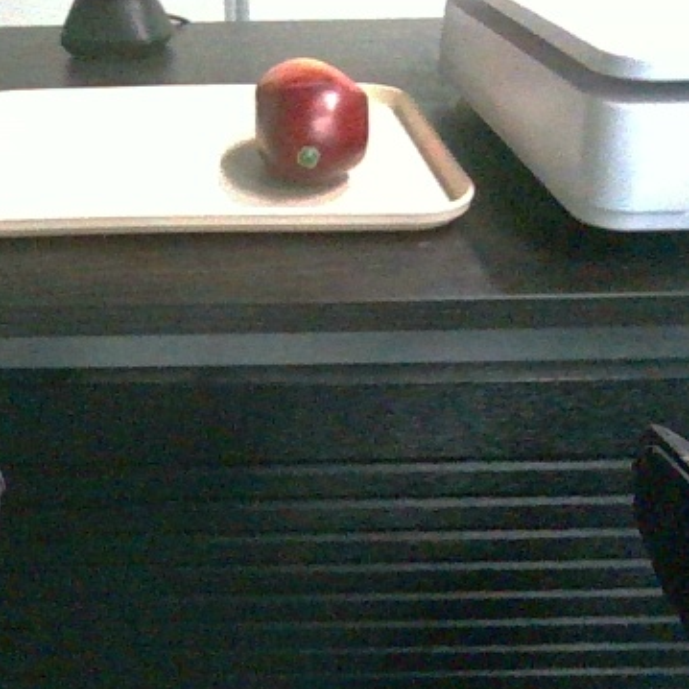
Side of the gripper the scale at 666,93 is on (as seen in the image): right
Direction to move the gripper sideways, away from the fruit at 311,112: left.
